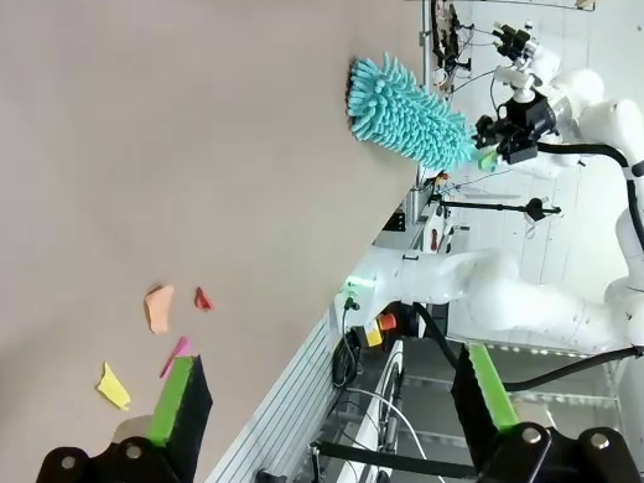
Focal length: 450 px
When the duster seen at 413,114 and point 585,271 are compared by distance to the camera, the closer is the duster seen at 413,114.
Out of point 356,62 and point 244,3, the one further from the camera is point 356,62.
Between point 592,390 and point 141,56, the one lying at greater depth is point 592,390.
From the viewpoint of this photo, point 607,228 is 3.23 metres away.
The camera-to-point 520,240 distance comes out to 3.55 metres.
